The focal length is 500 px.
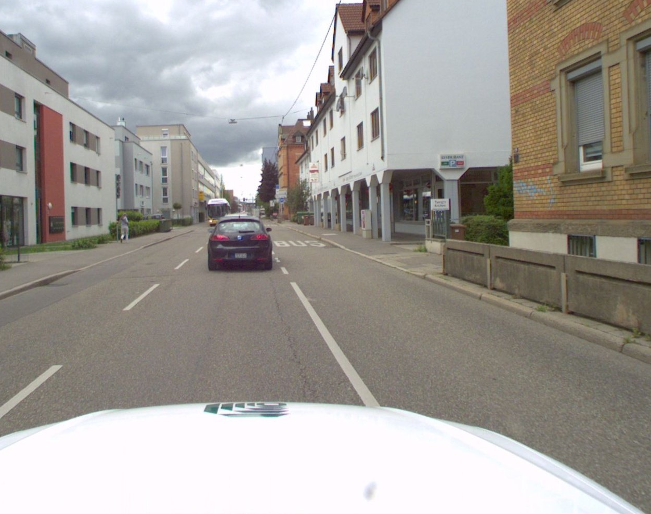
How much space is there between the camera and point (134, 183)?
51.2 meters

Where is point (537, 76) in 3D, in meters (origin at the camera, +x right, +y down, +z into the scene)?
(4.20, -3.68, 10.95)

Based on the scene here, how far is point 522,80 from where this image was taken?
1140 cm

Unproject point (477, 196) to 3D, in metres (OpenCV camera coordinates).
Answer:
(8.36, -3.55, 30.79)

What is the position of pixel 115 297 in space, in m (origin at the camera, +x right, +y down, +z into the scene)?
(-3.99, 0.77, 9.02)

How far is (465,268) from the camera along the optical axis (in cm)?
1070

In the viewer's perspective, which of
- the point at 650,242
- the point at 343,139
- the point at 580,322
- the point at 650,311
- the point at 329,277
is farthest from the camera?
the point at 343,139

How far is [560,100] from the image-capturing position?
10.3 meters

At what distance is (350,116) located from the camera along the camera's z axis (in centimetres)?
2932

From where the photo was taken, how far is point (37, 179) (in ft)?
89.3

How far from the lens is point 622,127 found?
29.0 ft

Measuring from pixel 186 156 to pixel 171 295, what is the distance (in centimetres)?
6179

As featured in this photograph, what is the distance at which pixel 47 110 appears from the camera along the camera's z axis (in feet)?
90.5

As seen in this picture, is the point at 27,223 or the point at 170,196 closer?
the point at 27,223

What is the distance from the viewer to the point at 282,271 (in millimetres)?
12927

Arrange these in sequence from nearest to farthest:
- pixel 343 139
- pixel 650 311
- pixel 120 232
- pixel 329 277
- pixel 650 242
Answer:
pixel 650 311 → pixel 650 242 → pixel 329 277 → pixel 120 232 → pixel 343 139

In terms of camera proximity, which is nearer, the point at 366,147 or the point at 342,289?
the point at 342,289

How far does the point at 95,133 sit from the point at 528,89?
115 ft

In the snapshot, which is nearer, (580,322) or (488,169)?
(580,322)

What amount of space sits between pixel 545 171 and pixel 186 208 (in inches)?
2414

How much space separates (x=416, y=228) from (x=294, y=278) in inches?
636

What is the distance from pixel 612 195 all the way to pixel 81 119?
34.5m

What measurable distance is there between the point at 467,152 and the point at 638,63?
13953mm
